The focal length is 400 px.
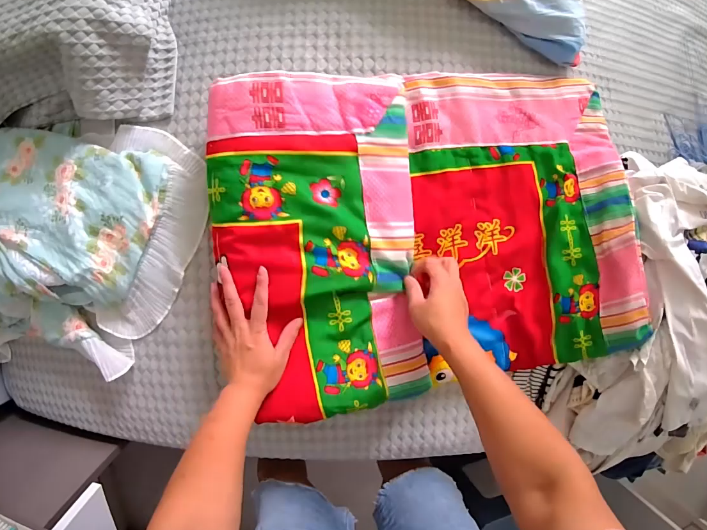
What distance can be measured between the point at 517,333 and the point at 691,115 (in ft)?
2.248

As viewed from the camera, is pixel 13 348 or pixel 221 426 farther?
pixel 13 348

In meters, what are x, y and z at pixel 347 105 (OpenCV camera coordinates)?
(-0.009, -0.217, 0.508)

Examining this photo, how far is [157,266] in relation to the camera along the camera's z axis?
559mm

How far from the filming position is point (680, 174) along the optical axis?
19.92 inches

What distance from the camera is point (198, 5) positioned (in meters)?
0.538

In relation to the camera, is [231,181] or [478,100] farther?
[478,100]

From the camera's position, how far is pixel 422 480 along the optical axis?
61.6 centimetres

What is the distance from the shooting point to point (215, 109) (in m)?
0.473

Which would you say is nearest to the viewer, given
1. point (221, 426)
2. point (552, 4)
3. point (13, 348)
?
point (221, 426)

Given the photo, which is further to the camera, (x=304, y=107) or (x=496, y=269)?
(x=496, y=269)

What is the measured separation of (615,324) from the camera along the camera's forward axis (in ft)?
1.551

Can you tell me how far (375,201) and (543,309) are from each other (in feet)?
1.019

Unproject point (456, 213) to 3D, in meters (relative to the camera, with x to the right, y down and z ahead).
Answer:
(0.150, -0.076, 0.563)

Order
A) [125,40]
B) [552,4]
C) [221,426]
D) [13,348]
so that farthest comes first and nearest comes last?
[13,348], [552,4], [125,40], [221,426]

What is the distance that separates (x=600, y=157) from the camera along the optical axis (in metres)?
0.540

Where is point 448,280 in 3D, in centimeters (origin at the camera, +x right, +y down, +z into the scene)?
(12.7, 2.0, 51.5)

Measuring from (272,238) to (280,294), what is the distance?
2.94 inches

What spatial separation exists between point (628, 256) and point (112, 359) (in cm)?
78.4

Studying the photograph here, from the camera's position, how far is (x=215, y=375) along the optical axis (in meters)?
0.593

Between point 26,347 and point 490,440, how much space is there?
2.658ft

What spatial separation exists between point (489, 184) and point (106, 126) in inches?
24.80

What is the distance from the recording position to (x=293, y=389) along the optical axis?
504 mm
